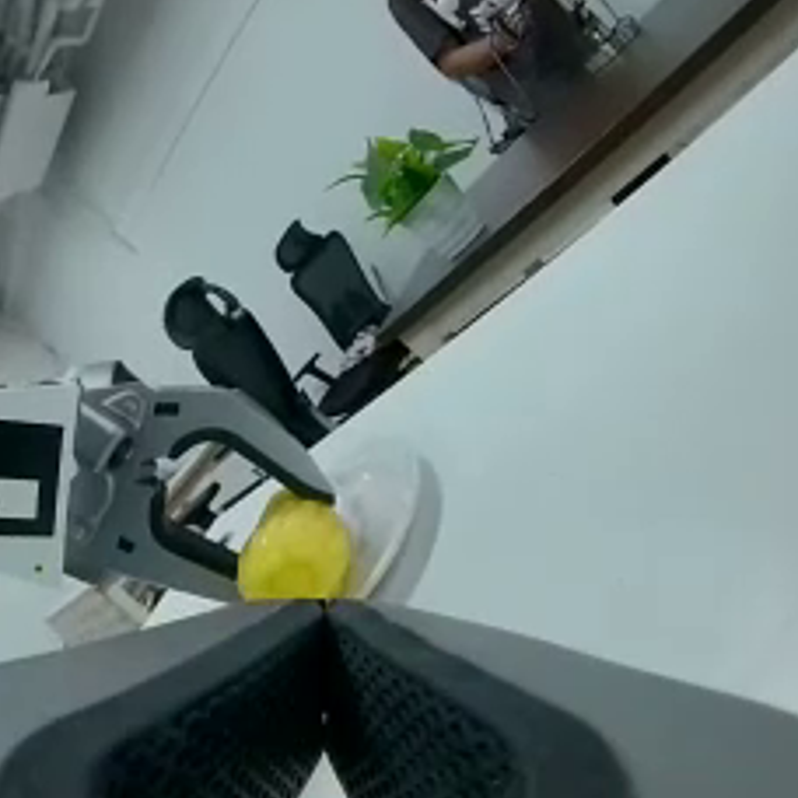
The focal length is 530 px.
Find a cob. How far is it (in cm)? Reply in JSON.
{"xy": [292, 551], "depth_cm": 22.8}
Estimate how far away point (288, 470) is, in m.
0.282
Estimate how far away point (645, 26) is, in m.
0.904
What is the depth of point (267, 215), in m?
3.191
